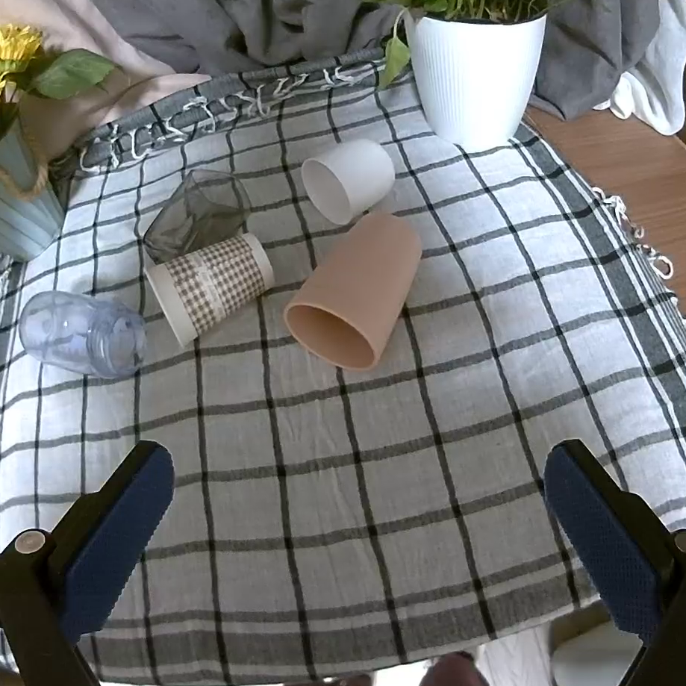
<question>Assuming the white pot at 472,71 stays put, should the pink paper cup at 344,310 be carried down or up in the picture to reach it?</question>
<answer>Up.</answer>
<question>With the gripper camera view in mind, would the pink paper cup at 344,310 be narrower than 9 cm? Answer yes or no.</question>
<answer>Yes.</answer>
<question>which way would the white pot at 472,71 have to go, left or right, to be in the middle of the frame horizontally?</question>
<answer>Left.</answer>
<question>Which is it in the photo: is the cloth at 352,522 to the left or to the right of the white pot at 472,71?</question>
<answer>Left.</answer>
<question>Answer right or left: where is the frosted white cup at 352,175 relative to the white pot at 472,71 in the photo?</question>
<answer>Left.</answer>
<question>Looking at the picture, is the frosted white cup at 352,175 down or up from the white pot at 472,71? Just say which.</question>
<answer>Down.</answer>
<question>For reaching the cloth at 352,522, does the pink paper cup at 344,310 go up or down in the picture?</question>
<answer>Down.</answer>
